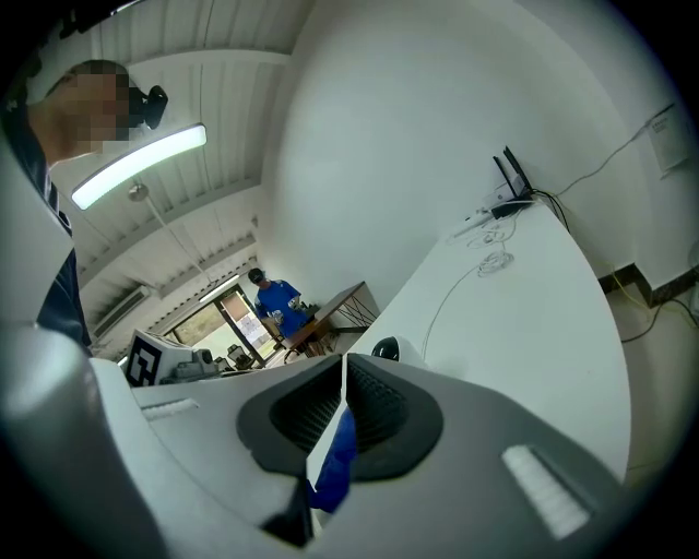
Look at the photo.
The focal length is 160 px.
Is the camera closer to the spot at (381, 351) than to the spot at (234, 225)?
Yes

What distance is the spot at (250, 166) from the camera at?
Around 181 centimeters

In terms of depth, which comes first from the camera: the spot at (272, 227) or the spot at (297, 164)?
The spot at (297, 164)

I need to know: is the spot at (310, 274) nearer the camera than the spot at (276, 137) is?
No

